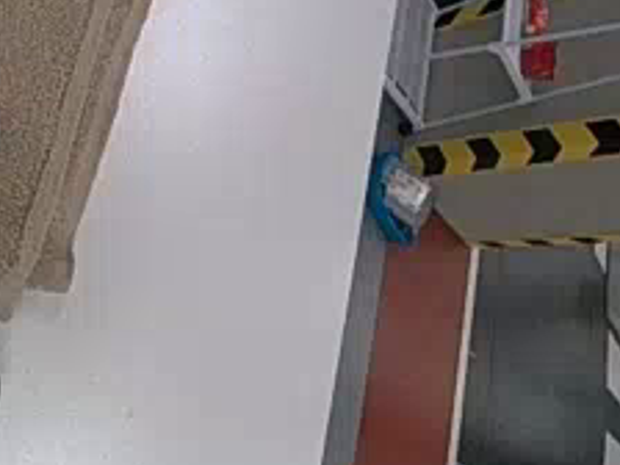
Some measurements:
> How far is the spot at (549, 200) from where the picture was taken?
243.9 cm
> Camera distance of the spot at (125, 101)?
25.5 cm
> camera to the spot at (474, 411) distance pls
300.6 cm
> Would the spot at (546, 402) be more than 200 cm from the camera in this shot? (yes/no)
yes
